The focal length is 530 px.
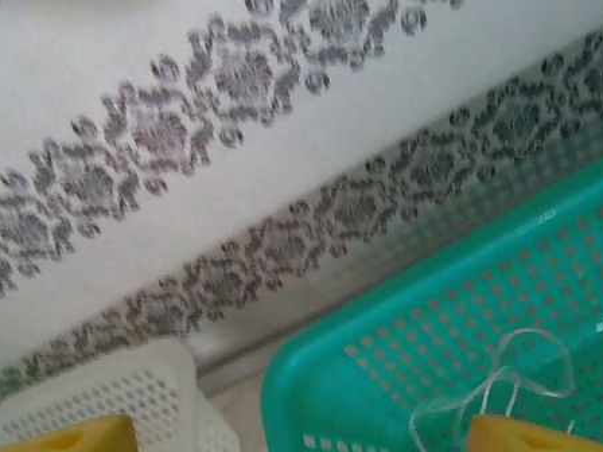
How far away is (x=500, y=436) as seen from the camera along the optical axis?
0.080 meters

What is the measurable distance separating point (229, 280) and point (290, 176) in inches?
4.33

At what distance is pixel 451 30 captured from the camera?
0.287 meters

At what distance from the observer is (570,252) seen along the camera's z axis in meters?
0.273

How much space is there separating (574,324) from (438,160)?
13.1 cm

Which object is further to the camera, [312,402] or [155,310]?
[155,310]

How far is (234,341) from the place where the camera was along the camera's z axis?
18.21 inches

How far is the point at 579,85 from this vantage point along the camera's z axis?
329mm

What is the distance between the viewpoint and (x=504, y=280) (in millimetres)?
279

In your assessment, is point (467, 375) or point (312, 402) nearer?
point (312, 402)

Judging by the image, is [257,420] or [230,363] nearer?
[257,420]

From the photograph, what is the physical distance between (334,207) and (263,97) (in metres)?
0.104

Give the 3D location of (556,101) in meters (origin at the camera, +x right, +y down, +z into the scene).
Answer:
(0.161, -0.078, 0.335)

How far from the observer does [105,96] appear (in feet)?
0.925

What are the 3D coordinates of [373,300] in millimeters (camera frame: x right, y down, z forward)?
(39, 40, 283)

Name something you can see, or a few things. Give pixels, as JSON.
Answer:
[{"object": "white strand", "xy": [505, 377]}]

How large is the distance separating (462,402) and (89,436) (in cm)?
29.2

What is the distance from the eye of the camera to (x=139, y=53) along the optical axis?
268 millimetres
